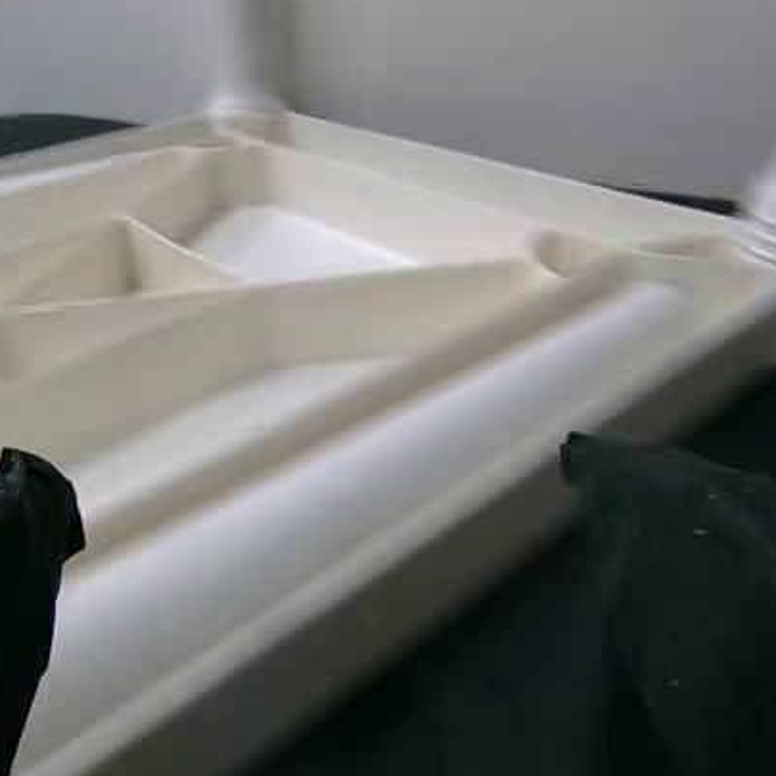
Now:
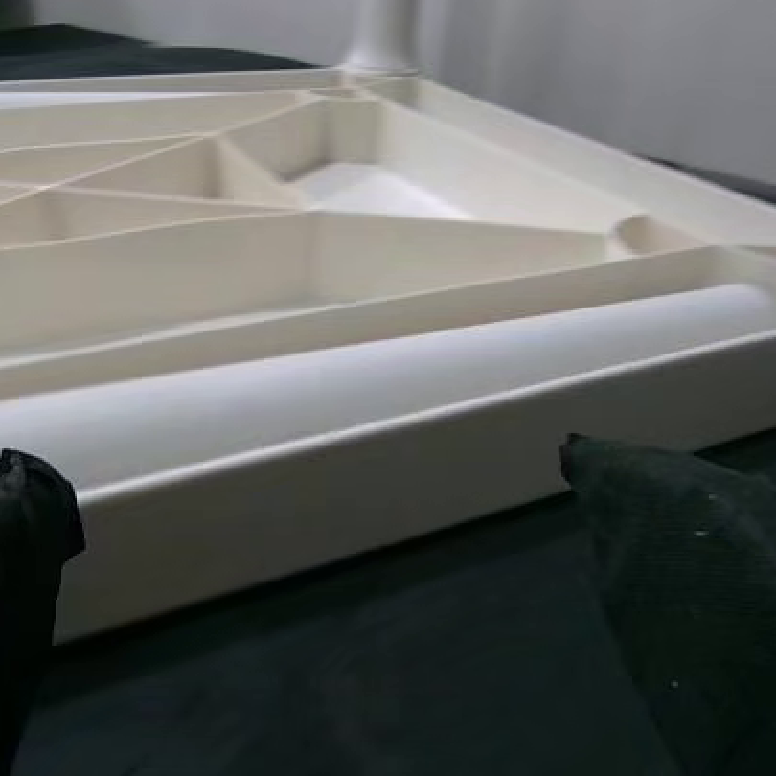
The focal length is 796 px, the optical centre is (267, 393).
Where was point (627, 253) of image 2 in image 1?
[551, 275]
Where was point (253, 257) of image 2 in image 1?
[212, 344]
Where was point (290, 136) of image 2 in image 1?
[185, 197]
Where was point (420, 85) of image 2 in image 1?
[289, 119]
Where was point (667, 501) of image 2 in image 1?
on the gripper
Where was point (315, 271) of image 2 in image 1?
[271, 343]
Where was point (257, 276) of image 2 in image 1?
[219, 362]
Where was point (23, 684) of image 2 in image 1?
on the gripper
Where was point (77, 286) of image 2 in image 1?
[52, 416]
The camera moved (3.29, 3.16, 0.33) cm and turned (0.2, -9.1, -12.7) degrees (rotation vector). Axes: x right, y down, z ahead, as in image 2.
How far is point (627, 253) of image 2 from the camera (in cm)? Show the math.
Match in image 1: (551, 275)
Lens distortion: small
With the camera's turn undone = (551, 275) rotated by (-0.2, 9.1, 12.7) degrees = (723, 354)
Shift in y = 354 - 253 = 101 px
Pixels from centre = 354 - 393 = -39 px
Depth = (focal length * move down - pixels from centre * move ahead) / shift = (796 * 3.16 - (-39) * 0.33) / 101 = (2515.36 - (-12.87)) / 101 = 2528.23 / 101 = 25.0 cm
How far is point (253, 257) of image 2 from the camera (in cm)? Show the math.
Match in image 1: (212, 344)
Lens distortion: small
With the camera's turn undone = (212, 344) rotated by (-0.2, 9.1, 12.7) degrees = (350, 350)
Shift in x = 350 - 253 = 97 px
Pixels from centre = 350 - 267 = 83 px
Depth = (focal length * move right - pixels from centre * move ahead) / shift = (796 * 3.29 - 83 * 0.33) / 97 = (2618.84 - 27.39) / 97 = 2591.45 / 97 = 26.7 cm
